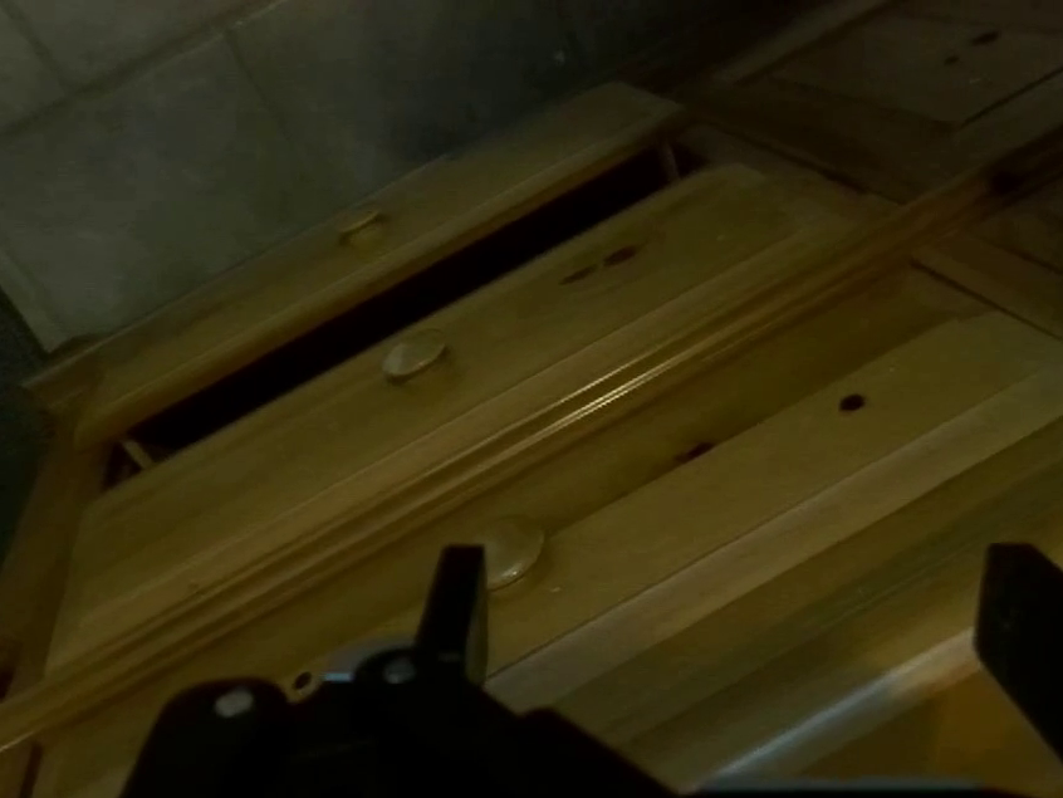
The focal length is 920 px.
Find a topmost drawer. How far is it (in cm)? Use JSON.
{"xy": [483, 186], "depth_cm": 75.1}
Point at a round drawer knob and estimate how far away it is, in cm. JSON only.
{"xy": [515, 538], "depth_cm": 42.2}
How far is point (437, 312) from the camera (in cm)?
65.3
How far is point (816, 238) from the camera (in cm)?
52.9
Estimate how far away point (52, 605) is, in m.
0.57
